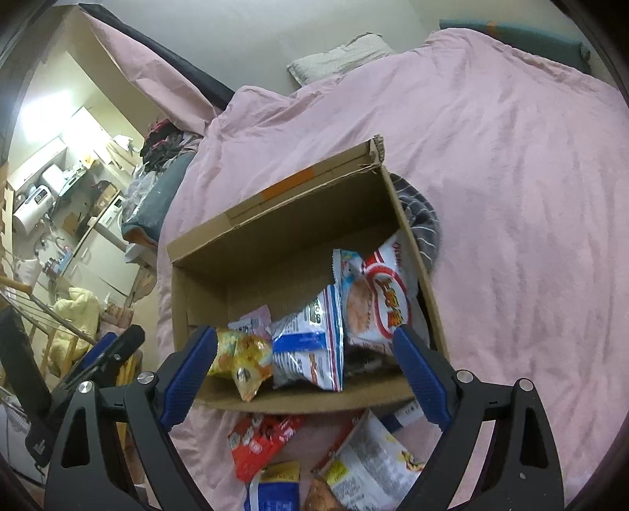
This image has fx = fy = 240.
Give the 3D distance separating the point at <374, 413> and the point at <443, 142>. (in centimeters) 43.8
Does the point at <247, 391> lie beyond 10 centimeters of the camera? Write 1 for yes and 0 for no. 1
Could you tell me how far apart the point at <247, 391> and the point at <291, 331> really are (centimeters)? 8.2
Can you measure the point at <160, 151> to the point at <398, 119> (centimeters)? 89.2
